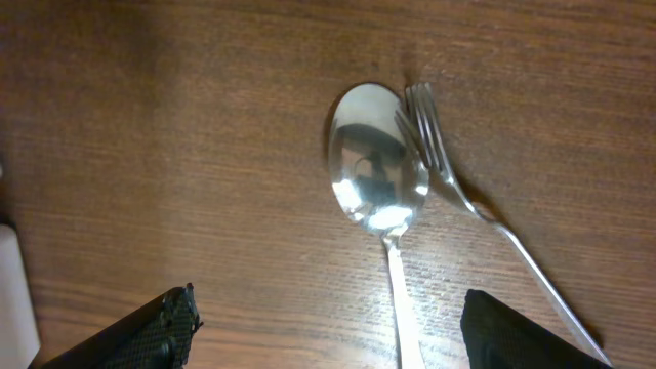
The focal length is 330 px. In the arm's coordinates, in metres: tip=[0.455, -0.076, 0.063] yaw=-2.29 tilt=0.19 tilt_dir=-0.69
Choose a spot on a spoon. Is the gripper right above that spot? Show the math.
Spoon: at (379, 173)
Going straight down, the gripper lands at: (326, 221)
Error right in the image ≈ 0.024 m
Error up in the image ≈ 0.024 m
Image right, in the arm's axes = (cos(yaw), sin(yaw)) = (cos(-2.29), sin(-2.29)) = (-0.659, -0.752)
Image up, in the arm's axes = (-sin(yaw), cos(yaw)) = (0.752, -0.659)
Move = error right × image right + error up × image up = 0.024 × (-0.659, -0.752) + 0.024 × (0.752, -0.659) = (0.002, -0.034) m
Goal = tip + move = (0.455, -0.076) + (0.002, -0.034) = (0.457, -0.110) m
Distance to move = √(0.002² + (-0.034)²) = 0.034 m
Lined up (within 0.02 m)? 0.034 ≥ 0.02, so no
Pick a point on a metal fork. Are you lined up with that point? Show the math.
Metal fork: at (420, 100)
Going straight down, the gripper lands at: (326, 221)
Error right in the image ≈ 0.040 m
Error up in the image ≈ 0.058 m
Image right, in the arm's axes = (cos(yaw), sin(yaw)) = (cos(-2.29), sin(-2.29)) = (-0.659, -0.752)
Image up, in the arm's axes = (-sin(yaw), cos(yaw)) = (0.752, -0.659)
Move = error right × image right + error up × image up = 0.040 × (-0.659, -0.752) + 0.058 × (0.752, -0.659) = (0.017, -0.068) m
Goal = tip + move = (0.455, -0.076) + (0.017, -0.068) = (0.472, -0.144) m
Distance to move = √(0.017² + (-0.068)²) = 0.070 m
Lined up (within 0.02 m)? 0.070 ≥ 0.02, so no
